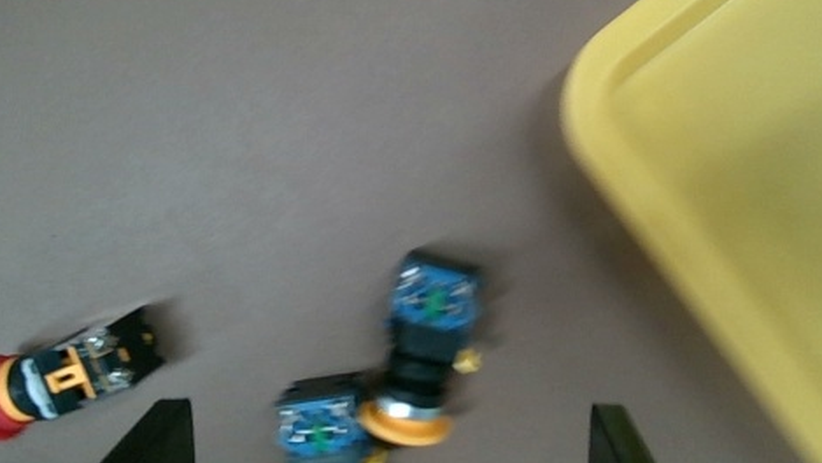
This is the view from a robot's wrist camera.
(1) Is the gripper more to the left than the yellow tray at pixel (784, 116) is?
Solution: Yes.
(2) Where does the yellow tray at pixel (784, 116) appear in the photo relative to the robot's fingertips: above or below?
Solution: Above.
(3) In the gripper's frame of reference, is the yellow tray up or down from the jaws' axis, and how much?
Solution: Up 2.7 in.
